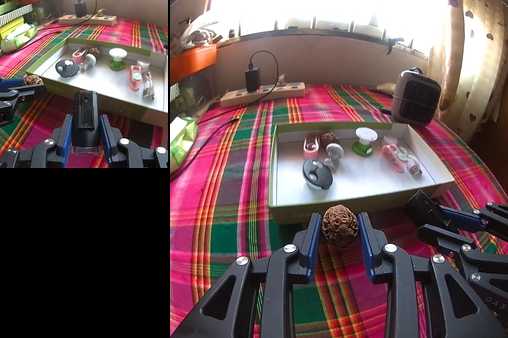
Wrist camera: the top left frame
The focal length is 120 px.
To grasp the black battery-like block at (85, 113), what opening width is needed? No need to be exact.
23 mm.
What's the distance from my viewpoint to the black battery-like block at (85, 113)? No need to be exact.
111 mm.
